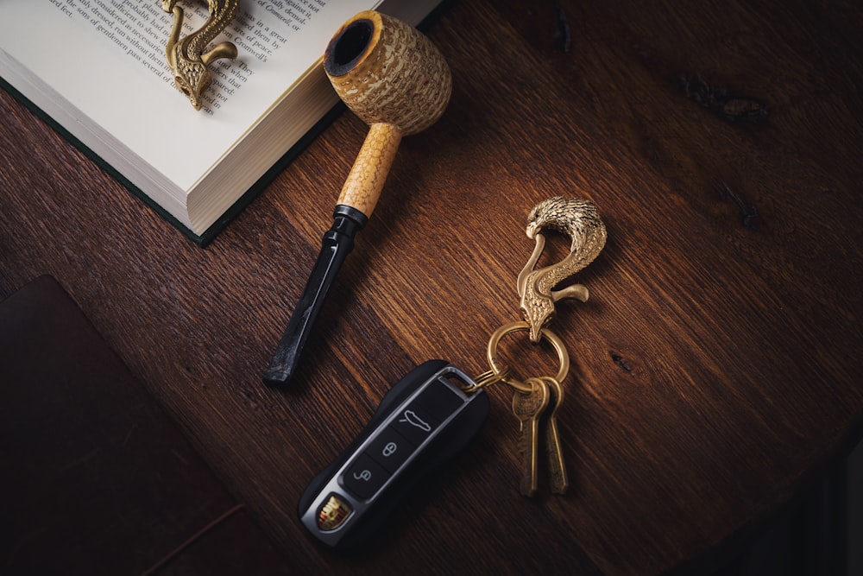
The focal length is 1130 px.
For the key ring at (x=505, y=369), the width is 3.3 cm.
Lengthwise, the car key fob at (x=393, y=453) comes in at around 8.4 cm.
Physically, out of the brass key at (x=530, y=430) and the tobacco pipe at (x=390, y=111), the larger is the tobacco pipe.
